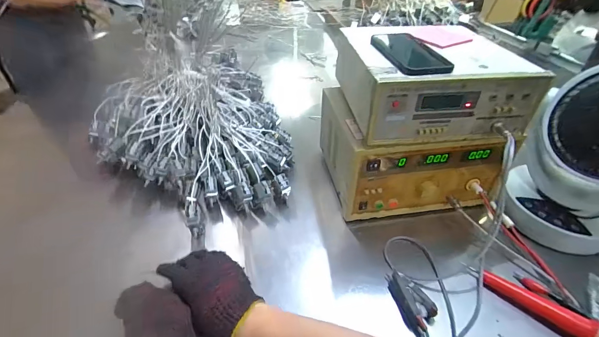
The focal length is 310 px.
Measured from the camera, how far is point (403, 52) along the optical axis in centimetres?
50.9

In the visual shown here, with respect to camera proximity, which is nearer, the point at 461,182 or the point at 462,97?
the point at 462,97

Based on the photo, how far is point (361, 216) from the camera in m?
0.62

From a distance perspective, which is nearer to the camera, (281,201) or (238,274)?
(238,274)

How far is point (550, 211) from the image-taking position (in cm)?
56.7

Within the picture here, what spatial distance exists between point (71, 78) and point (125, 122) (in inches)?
30.40

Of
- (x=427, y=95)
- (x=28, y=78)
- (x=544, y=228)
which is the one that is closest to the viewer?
(x=427, y=95)

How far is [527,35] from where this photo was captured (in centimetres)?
122.4

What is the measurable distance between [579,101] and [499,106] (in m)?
0.23

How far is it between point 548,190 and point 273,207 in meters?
0.58

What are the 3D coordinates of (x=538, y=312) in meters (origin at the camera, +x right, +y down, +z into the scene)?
(0.366, 0.219, 0.474)

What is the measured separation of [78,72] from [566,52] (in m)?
2.00

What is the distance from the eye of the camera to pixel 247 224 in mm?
624

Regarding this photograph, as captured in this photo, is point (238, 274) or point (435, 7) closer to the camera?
point (238, 274)

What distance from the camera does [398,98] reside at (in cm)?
45.1

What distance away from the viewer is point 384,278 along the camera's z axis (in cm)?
52.3

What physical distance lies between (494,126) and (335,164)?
29.5cm

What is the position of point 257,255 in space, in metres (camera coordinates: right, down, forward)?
(-0.076, 0.159, 0.566)

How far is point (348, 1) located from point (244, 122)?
1.41 meters

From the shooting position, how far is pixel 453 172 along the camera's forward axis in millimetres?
583

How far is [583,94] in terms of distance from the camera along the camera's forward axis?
56.0cm

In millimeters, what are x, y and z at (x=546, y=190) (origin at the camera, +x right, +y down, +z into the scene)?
(519, 46, 651)

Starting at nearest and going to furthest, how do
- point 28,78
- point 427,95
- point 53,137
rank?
1. point 427,95
2. point 28,78
3. point 53,137
